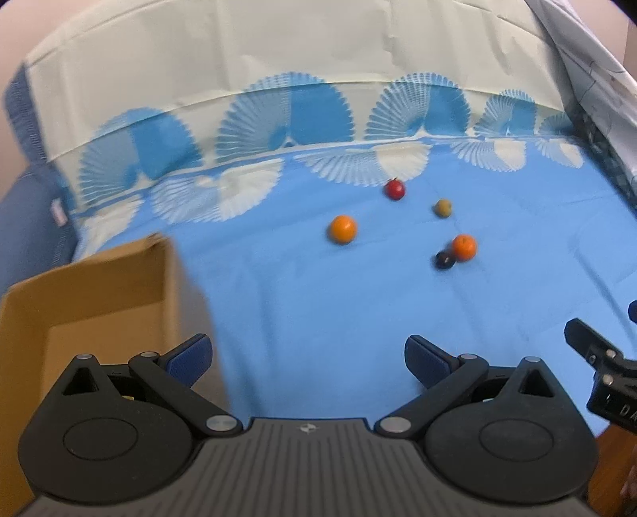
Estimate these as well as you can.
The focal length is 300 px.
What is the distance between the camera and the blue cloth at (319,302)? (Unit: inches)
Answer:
About 14.0 inches.
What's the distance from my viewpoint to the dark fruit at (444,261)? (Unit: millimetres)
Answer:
About 370 millimetres.
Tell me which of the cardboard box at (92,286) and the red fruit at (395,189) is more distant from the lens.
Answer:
The red fruit.
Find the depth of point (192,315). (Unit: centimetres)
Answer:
About 27.3 centimetres.
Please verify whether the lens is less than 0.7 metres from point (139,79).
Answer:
Yes.
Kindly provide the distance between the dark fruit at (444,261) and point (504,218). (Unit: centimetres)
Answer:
About 17.6 centimetres.
